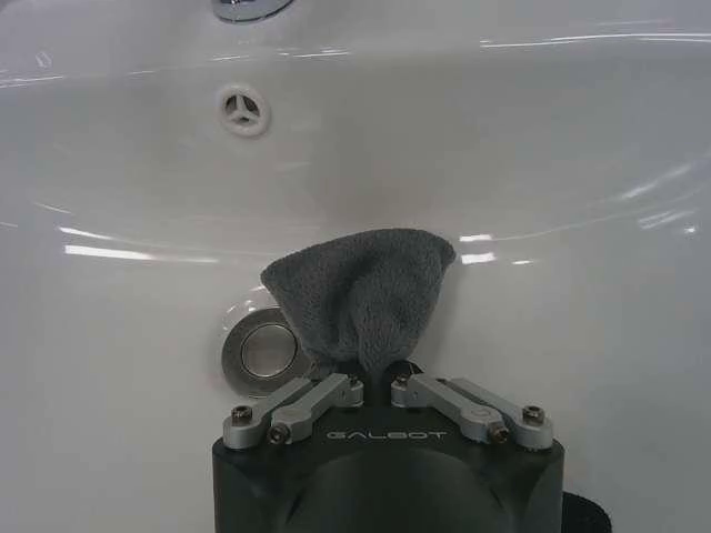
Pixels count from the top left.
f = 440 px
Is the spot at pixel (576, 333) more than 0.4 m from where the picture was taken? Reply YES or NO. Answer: NO.
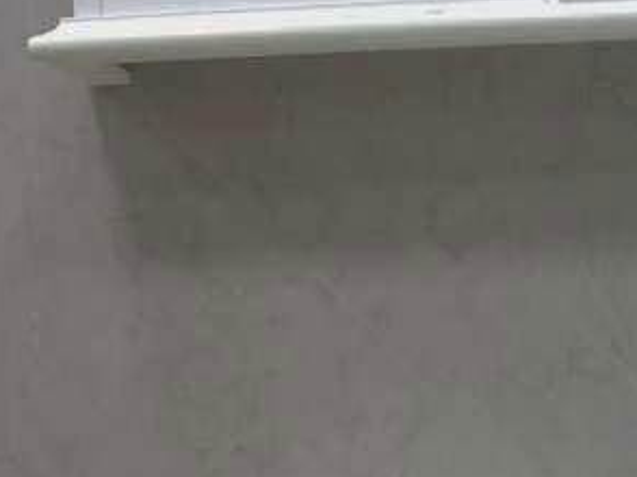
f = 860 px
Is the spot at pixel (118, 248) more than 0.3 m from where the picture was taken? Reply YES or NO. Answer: YES.
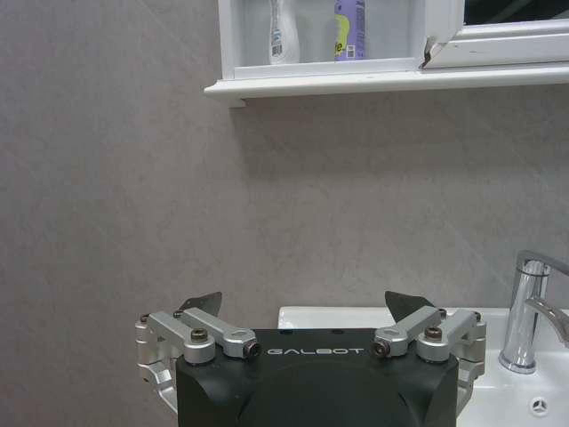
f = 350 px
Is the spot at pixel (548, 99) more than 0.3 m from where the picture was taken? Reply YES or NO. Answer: YES.
